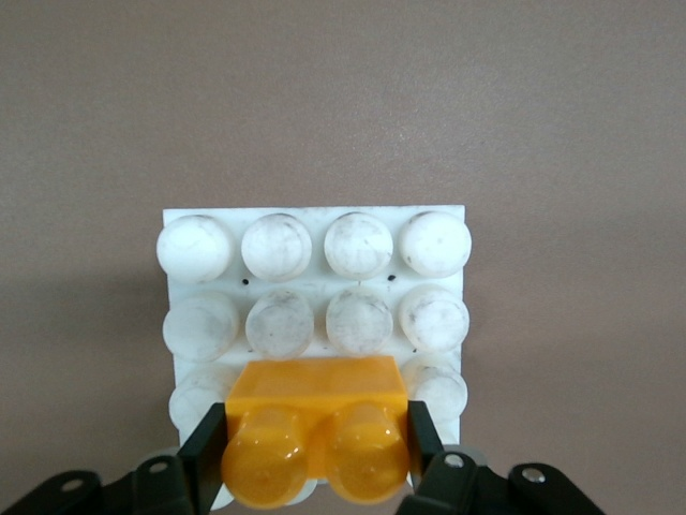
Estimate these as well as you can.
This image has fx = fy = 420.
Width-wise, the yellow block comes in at six centimetres.
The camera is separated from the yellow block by fourteen centimetres.
